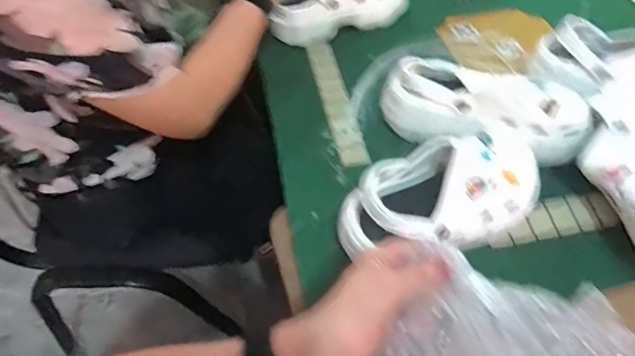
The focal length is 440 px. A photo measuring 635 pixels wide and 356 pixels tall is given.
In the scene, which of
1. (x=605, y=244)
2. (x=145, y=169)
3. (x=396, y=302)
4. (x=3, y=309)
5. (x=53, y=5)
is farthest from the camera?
(x=3, y=309)

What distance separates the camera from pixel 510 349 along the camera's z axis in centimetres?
31.2

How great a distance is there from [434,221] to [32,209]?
26.12 inches

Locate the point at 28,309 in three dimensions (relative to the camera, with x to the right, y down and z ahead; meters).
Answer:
(-0.737, 0.335, 1.136)

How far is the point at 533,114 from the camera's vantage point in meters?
0.542

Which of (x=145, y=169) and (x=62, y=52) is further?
(x=145, y=169)

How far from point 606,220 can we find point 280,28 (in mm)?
537

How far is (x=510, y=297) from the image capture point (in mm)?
325

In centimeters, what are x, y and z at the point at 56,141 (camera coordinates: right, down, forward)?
(-36.9, -5.3, 61.9)

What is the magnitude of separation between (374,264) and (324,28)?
47.9cm

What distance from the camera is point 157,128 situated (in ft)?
1.835

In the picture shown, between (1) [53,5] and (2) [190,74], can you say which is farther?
(2) [190,74]

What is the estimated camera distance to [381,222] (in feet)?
1.452

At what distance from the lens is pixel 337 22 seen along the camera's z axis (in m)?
0.726

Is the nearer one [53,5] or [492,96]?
[53,5]

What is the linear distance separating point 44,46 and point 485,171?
487 mm

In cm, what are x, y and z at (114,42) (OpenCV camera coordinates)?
(-22.0, -14.8, 47.1)

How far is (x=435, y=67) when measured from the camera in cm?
58.4

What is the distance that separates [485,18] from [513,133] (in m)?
0.319

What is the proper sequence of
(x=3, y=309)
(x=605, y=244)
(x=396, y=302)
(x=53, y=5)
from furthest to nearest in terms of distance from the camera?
(x=3, y=309) > (x=605, y=244) > (x=53, y=5) > (x=396, y=302)

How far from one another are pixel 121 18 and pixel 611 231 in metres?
0.633

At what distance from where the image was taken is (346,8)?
0.717 metres

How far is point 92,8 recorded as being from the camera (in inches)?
17.68
